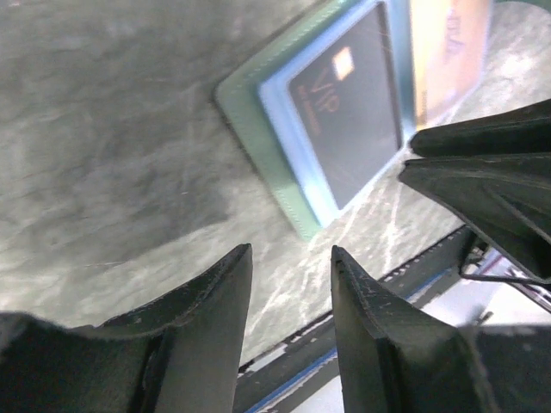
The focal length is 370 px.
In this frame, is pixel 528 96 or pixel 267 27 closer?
pixel 267 27

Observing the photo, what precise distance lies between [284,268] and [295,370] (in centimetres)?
13.6

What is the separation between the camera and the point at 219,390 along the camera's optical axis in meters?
0.10

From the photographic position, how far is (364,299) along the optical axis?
8.8 centimetres

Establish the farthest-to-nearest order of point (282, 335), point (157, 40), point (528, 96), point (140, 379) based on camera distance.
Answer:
point (528, 96) → point (282, 335) → point (157, 40) → point (140, 379)

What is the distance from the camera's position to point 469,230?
0.41 metres

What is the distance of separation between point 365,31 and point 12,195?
130mm

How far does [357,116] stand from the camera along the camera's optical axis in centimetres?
16.4

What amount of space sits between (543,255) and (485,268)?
1.227 ft

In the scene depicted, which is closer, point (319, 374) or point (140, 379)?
point (140, 379)

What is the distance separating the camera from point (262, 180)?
0.17m

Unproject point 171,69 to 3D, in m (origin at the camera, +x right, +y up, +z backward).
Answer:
(-0.032, 0.042, -0.117)

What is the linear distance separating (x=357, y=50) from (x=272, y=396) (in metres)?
0.27

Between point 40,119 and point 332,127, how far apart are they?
10.3 cm

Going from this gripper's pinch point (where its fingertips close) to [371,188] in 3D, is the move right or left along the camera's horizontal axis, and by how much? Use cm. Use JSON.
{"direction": "right", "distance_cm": 5.4}

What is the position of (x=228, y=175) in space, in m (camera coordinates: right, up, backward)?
(-0.019, 0.012, -0.153)

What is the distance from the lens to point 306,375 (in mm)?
318

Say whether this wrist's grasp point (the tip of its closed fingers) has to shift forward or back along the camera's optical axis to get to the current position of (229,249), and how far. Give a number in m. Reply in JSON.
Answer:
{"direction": "forward", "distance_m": 0.028}

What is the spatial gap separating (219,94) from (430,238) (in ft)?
0.93

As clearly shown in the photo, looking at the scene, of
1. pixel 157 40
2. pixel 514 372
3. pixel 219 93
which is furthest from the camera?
pixel 219 93

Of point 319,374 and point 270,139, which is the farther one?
point 319,374

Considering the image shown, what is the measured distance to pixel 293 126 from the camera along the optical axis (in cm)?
14.3

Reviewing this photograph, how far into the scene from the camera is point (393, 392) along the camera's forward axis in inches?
2.12

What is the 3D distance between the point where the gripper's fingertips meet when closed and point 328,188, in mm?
44

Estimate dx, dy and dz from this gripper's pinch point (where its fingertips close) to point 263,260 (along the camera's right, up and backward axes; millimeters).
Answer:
(-12, -10, -49)

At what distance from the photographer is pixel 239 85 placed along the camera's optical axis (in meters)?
0.13

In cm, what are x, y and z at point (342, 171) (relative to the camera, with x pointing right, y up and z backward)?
(3.2, 1.7, -17.7)
